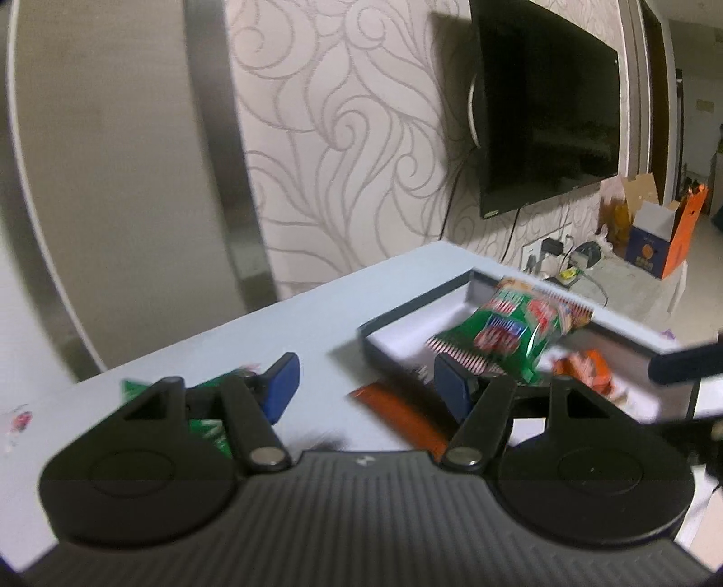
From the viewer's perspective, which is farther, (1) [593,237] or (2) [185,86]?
(1) [593,237]

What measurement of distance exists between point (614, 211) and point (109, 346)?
1860 mm

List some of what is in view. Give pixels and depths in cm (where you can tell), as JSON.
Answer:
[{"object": "orange packet", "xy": [588, 368], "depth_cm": 24.4}, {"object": "green packet", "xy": [207, 424]}, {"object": "green bag", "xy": [505, 328], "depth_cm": 25.4}, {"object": "tray", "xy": [407, 312], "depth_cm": 34.5}]

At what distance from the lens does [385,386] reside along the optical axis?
0.291 meters

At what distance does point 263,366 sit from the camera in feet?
1.114

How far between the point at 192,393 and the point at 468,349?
23.5cm

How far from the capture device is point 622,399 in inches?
7.91

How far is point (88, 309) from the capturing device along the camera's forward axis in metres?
0.371

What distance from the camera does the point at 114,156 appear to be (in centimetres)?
32.7

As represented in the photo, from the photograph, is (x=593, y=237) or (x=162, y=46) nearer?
(x=162, y=46)

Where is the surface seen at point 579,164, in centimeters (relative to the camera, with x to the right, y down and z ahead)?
(66.2, -36.0, 84.3)

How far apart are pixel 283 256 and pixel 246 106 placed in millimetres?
262

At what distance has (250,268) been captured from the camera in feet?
1.589

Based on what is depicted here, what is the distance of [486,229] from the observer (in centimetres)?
81.1

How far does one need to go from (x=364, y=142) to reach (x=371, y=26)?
228mm

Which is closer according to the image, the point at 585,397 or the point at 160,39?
the point at 585,397

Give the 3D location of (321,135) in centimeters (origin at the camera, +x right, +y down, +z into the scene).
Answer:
(-7.4, -24.2, 52.2)

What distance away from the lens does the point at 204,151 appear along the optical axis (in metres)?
0.391
